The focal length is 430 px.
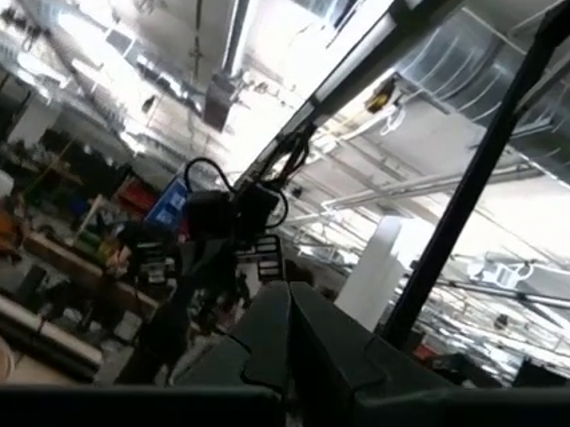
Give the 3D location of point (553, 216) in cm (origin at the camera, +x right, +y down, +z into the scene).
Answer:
(236.3, 3.3, 397.6)

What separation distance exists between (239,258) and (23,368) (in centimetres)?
39.8

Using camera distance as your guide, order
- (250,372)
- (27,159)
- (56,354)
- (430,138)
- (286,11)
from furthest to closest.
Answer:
(27,159) > (430,138) > (286,11) > (56,354) > (250,372)

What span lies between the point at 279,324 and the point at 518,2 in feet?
9.199

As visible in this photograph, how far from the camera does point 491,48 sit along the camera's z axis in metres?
2.481

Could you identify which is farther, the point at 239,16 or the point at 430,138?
the point at 430,138

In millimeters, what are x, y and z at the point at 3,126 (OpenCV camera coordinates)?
(-3443, -1072, 5044)

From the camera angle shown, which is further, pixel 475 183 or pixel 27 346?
pixel 475 183

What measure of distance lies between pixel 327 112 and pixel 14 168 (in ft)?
13.494

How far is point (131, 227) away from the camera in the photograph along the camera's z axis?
194.7 centimetres

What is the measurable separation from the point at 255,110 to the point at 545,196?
2904 millimetres

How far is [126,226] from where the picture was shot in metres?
1.907

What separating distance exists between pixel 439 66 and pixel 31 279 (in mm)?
2379

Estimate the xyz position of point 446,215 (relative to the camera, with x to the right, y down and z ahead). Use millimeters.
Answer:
(314, 5, 870)

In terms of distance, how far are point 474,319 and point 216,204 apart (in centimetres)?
557.4

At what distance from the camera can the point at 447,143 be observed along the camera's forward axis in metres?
3.887

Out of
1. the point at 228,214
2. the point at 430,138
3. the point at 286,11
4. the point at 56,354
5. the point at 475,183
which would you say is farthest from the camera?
the point at 430,138

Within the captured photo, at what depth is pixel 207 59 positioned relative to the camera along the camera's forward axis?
4665mm

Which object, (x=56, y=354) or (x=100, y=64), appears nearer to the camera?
(x=56, y=354)

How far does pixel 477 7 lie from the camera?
247.6 cm

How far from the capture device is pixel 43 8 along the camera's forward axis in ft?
15.742

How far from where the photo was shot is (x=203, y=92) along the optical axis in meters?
5.190

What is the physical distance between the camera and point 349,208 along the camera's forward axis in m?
5.777
